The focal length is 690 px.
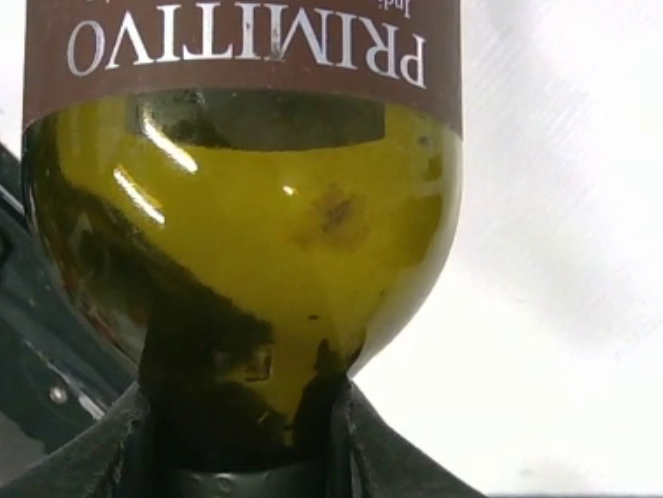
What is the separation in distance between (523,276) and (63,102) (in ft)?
0.98

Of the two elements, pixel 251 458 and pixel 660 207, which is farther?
pixel 660 207

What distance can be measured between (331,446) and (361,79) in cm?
6.0

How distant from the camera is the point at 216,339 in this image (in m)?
0.09

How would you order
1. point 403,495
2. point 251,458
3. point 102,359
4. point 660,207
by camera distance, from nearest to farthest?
point 403,495, point 251,458, point 660,207, point 102,359

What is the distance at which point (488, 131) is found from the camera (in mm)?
350

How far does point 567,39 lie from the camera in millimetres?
335

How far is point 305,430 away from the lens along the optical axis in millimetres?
104

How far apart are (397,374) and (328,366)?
288mm

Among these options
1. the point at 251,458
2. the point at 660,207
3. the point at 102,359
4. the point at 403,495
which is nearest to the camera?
the point at 403,495

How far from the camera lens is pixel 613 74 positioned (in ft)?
1.09

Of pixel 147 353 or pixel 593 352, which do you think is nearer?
pixel 147 353

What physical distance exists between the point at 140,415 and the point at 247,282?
0.04m

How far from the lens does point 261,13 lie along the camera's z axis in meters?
0.09

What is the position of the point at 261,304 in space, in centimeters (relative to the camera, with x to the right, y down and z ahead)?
(-0.9, 0.8, 9.1)

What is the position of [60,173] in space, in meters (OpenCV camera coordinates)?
(-0.037, -0.010, 0.092)

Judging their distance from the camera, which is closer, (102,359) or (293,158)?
(293,158)

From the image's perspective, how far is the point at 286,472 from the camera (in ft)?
0.33

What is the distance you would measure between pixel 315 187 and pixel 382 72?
18mm

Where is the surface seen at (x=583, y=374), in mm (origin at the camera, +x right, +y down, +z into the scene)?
(127, 64, 354)

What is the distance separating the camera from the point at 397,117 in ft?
0.31

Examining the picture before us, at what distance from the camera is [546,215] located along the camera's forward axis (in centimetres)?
34.8
